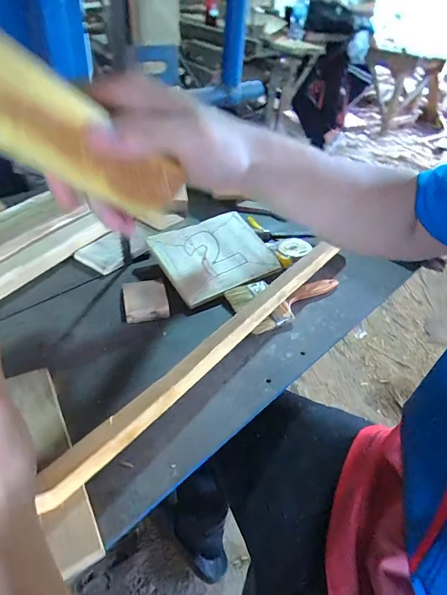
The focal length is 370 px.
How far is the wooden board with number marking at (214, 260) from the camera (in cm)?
61.1
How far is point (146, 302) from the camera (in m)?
0.539
